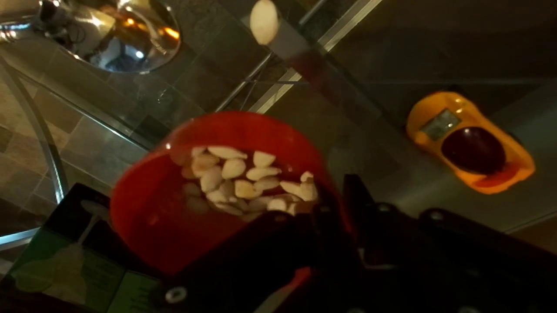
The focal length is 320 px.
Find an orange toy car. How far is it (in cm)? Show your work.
Pixel: (449, 128)
Edges: (450, 167), (488, 120)
Size in pixels = sqrt((488 - 450)^2 + (167 - 120)^2) = 60 px
Real size ≈ 2.9 cm
Distance from the camera = focal length * real size / size in pixels = 320 * 2.9 / 60 = 15.5 cm
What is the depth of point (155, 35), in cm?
12.5
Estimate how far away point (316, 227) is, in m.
0.113
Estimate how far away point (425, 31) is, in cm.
14.1
